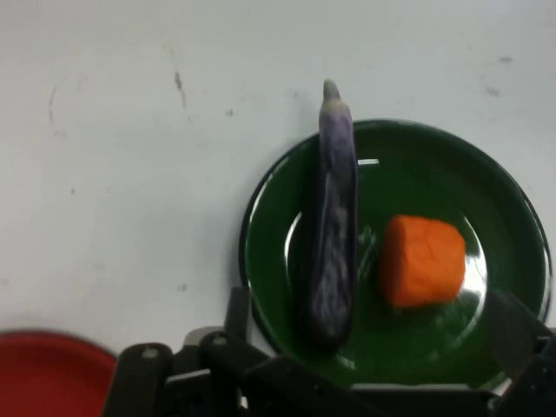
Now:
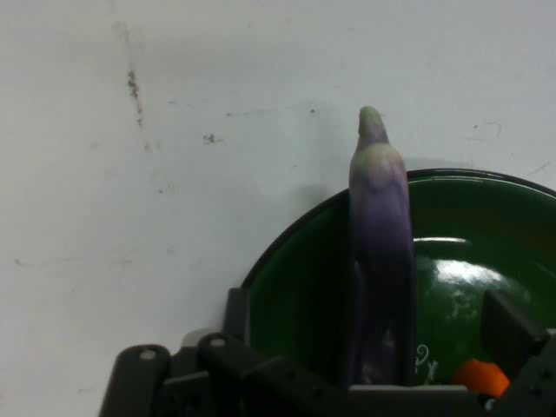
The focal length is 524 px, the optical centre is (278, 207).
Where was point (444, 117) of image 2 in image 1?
[379, 98]
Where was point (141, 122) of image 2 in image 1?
[184, 104]
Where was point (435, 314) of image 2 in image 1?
[374, 209]
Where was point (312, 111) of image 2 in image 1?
[295, 95]
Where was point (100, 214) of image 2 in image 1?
[160, 158]
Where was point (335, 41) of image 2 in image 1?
[309, 53]
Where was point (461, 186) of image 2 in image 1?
[387, 130]
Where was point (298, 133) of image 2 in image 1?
[287, 108]
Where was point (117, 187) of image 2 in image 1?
[171, 142]
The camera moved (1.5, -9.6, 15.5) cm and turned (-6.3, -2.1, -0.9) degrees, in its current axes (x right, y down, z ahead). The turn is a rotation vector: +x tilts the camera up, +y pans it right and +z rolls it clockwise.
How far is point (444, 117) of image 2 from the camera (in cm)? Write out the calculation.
In image 1: (379, 98)
Lens distortion: small
Corrected for the turn = (379, 98) rotated by (6.3, 2.1, 0.9) degrees = (405, 37)
Parallax in y = 37 − 117 = -80 px
Pixels from centre = 37 − 207 = -170 px
Depth = (focal length × move down − pixels from centre × move ahead) / parallax = (524 × (-9.6) − (-170) × 15.5) / (-80) = (-5030.4 − (-2635)) / (-80) = -2395.4 / (-80) = 29.9 cm
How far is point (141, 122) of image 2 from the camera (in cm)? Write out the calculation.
In image 1: (184, 104)
Lens distortion: small
Corrected for the turn = (184, 104) rotated by (6.3, 2.1, 0.9) degrees = (203, 42)
Parallax in y = 42 − 122 = -80 px
Pixels from centre = 42 − 207 = -165 px
Depth = (focal length × move down − pixels from centre × move ahead) / parallax = (524 × (-9.6) − (-165) × 15.5) / (-80) = (-5030.4 − (-2557.5)) / (-80) = -2472.9 / (-80) = 30.9 cm
